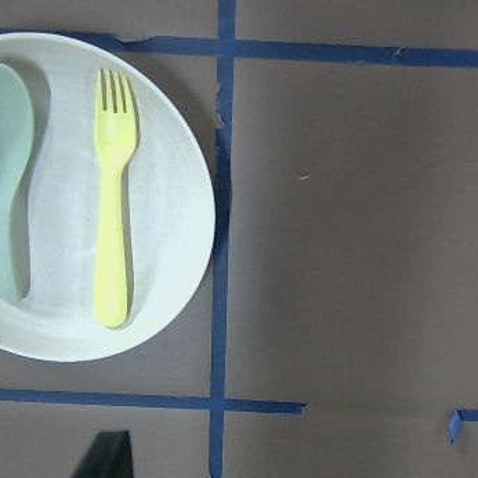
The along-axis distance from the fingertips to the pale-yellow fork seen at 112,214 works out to 25.2 cm.
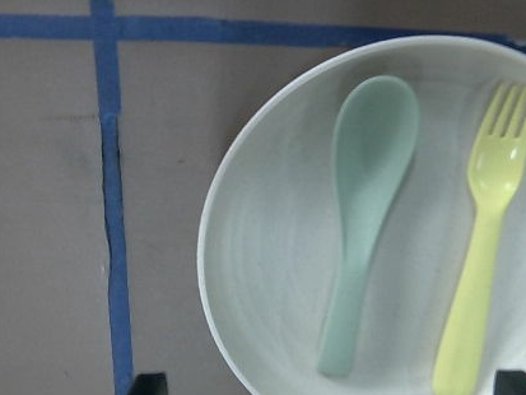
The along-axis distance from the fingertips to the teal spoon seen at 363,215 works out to 13.5 cm.
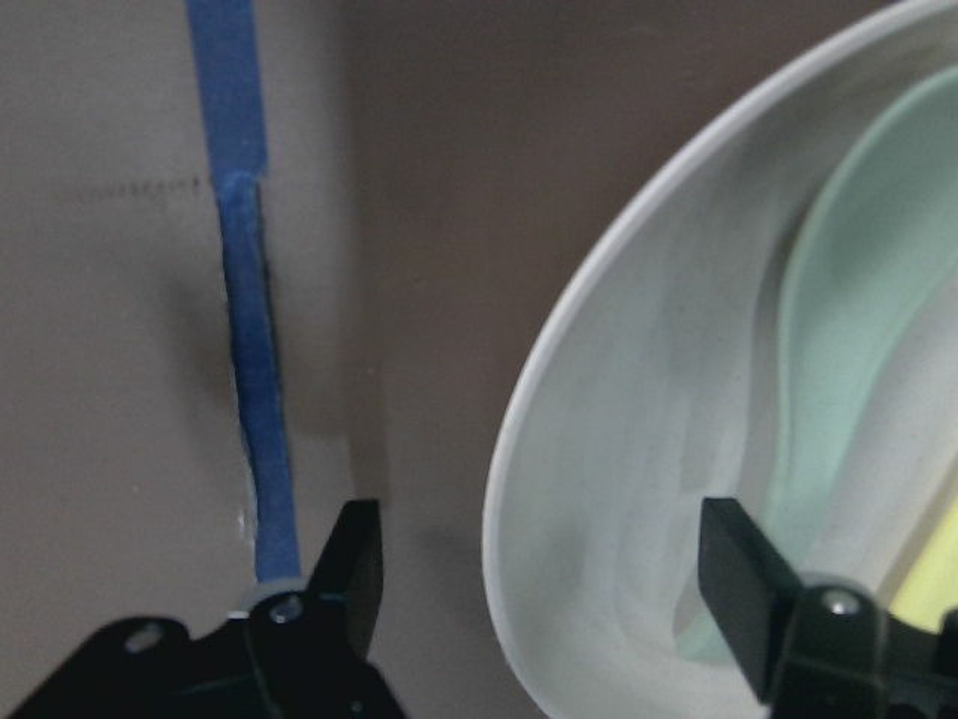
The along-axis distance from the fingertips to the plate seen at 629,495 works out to 1.2 cm.
